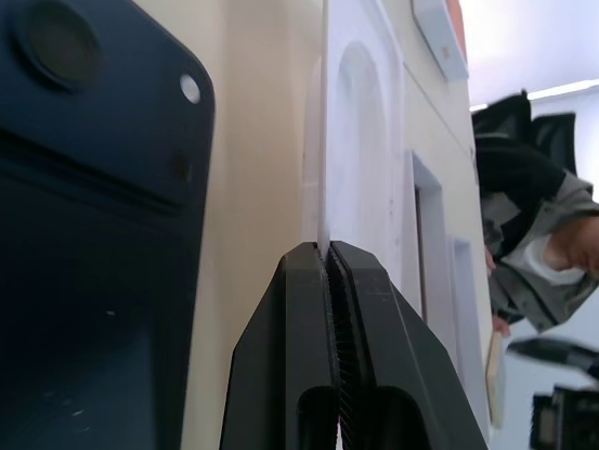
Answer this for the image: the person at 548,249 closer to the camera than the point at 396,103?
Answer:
no
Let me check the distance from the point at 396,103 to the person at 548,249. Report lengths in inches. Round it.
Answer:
about 38 in
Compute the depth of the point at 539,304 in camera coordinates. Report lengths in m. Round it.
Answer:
about 1.02 m
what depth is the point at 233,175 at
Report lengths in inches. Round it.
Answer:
about 5 in
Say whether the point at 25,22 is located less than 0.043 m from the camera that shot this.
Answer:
no
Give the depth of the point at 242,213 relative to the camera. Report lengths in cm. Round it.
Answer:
about 14 cm
